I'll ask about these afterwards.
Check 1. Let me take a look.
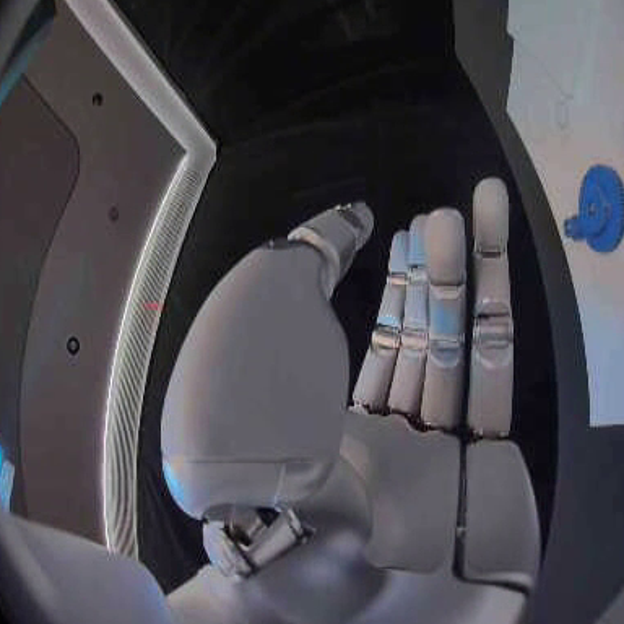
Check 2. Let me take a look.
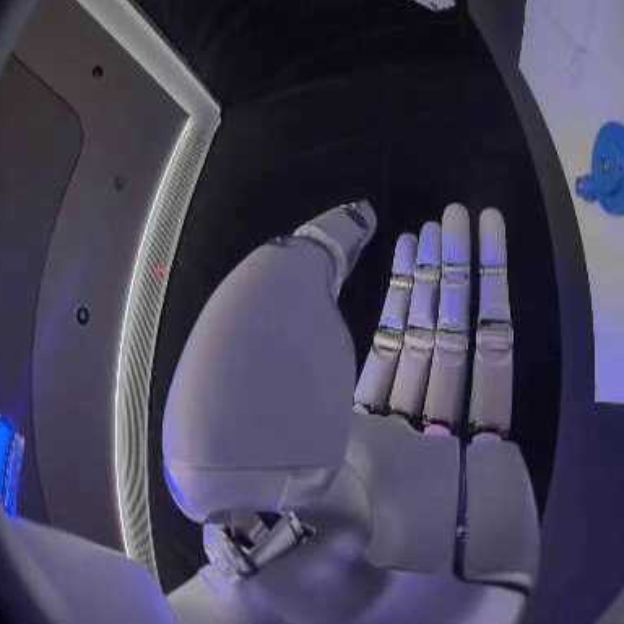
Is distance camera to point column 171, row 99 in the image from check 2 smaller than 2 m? Yes
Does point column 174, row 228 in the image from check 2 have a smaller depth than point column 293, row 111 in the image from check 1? No
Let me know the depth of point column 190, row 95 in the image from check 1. 1.19 m
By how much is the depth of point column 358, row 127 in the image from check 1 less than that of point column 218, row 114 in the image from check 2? 0.57 m
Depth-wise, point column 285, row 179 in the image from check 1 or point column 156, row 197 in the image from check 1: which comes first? Point column 285, row 179 in the image from check 1
